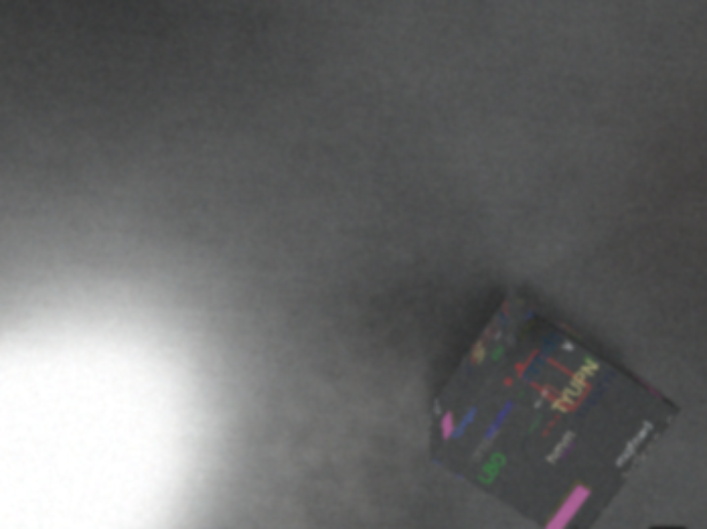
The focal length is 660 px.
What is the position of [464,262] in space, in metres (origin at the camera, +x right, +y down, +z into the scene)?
(0.048, 0.000, 0.282)

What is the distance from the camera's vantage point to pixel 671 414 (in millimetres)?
225

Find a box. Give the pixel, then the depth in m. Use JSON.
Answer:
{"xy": [545, 420], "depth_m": 0.230}

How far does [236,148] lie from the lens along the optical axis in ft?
0.938

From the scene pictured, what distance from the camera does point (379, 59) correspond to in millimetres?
277

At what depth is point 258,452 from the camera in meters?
0.300

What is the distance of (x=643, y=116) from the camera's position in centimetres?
27.0

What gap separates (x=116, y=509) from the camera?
1.013ft

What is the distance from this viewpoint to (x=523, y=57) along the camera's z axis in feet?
0.891

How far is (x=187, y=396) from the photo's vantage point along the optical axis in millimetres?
300
